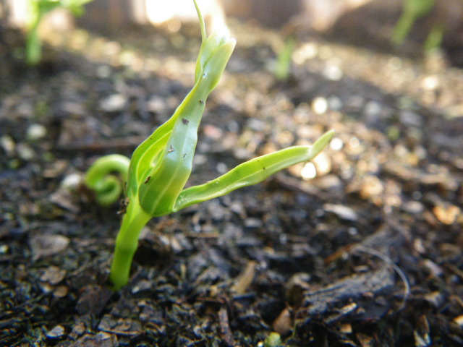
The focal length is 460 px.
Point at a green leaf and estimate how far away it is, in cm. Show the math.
Position in the image: (252, 172)
Edge pixels: (175, 204), (331, 137)
Apparent size = √((331 − 175)² + (204 − 137)²) = 170 px
Real size ≈ 3.4 cm
Distance = focal length × real size / apparent size = 460 × 3.4 / 170 = 9.2 cm
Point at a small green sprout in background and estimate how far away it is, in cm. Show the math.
Position in the image: (284, 60)
Edge pixels: (279, 80), (291, 37)
Apparent size = √((291 − 279)² + (80 − 37)²) = 45 px
Real size ≈ 2.0 cm
Distance = focal length × real size / apparent size = 460 × 2.0 / 45 = 20.4 cm
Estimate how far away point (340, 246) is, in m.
0.126
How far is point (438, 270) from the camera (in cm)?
12.2
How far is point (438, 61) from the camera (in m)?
0.267
